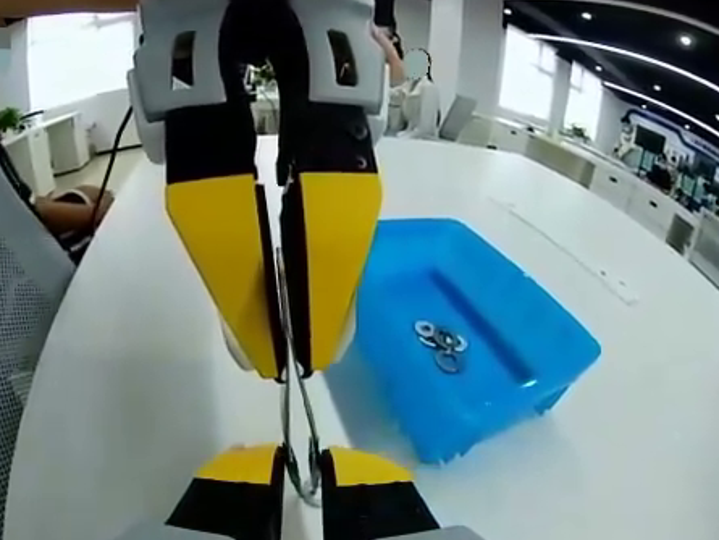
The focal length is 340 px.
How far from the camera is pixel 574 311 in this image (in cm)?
29.2

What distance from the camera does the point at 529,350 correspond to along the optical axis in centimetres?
21.4

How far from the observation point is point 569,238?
46.0 centimetres

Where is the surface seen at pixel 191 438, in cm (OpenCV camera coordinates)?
(-8.2, 8.5, 14.0)

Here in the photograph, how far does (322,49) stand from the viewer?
88 millimetres

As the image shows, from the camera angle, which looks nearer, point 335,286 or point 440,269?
point 335,286

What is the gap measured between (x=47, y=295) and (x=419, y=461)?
1.061ft

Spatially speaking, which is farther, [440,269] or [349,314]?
[440,269]

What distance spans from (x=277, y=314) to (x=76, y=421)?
0.161 meters

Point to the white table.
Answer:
(627,497)

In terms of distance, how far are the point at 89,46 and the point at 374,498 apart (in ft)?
16.607

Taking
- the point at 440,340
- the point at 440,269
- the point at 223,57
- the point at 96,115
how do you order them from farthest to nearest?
the point at 96,115
the point at 440,269
the point at 440,340
the point at 223,57

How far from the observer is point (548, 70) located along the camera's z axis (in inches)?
172.73

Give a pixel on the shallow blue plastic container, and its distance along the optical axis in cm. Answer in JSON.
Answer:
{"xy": [498, 337], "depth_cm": 23.6}

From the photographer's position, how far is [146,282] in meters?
0.240

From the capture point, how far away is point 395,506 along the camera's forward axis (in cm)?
6.6

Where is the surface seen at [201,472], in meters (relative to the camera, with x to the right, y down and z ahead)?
(-0.040, 0.053, 0.070)

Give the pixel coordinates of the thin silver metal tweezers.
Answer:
(290,382)

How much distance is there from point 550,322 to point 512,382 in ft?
0.152

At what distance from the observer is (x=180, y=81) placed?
76 millimetres
